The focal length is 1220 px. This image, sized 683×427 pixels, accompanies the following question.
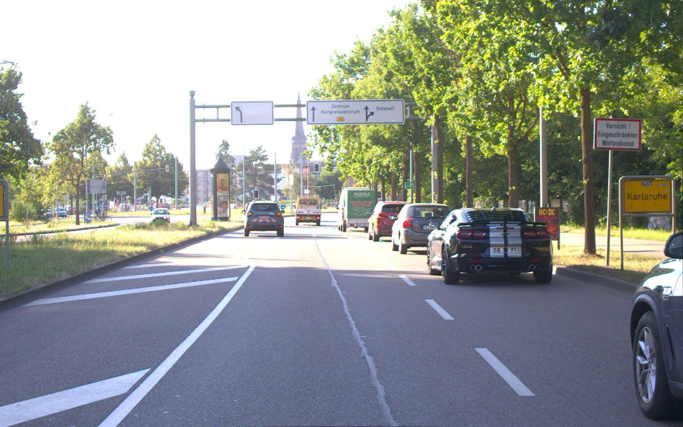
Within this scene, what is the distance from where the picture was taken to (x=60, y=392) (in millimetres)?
9612

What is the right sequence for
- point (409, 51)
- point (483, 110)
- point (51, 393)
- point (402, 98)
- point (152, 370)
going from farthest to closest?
point (402, 98), point (409, 51), point (483, 110), point (152, 370), point (51, 393)

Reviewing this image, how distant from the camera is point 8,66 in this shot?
254 feet

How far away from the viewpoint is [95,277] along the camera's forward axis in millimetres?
22296

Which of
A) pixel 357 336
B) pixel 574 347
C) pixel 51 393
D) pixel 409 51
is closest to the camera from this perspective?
pixel 51 393

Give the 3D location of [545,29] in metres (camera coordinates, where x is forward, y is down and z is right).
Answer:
(26.22, -3.84, 4.43)

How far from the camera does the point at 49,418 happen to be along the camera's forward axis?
851 cm

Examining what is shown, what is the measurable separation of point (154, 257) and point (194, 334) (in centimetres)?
1698

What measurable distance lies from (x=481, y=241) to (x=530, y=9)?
7435mm

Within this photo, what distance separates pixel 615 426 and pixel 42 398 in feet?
14.1

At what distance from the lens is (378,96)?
2703 inches

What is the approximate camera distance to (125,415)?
858 cm

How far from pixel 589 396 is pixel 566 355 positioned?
8.32 ft

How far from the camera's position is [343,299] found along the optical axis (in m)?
18.6

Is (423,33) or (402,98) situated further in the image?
(402,98)

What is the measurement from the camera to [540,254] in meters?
20.0

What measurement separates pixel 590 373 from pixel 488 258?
369 inches

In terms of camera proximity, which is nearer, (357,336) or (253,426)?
(253,426)

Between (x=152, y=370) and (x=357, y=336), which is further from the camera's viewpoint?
(x=357, y=336)

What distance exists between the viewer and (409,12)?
186 ft

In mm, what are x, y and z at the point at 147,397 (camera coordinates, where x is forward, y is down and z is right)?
(9411, 1446, -1479)

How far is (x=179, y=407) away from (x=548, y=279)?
12.0m

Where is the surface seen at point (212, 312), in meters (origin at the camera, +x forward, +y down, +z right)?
(16.38, 1.38, -1.70)
